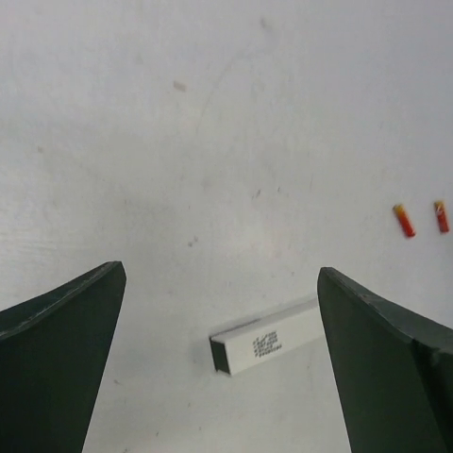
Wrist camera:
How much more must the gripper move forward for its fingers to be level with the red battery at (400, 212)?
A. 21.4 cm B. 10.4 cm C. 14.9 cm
A
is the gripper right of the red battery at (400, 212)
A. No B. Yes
A
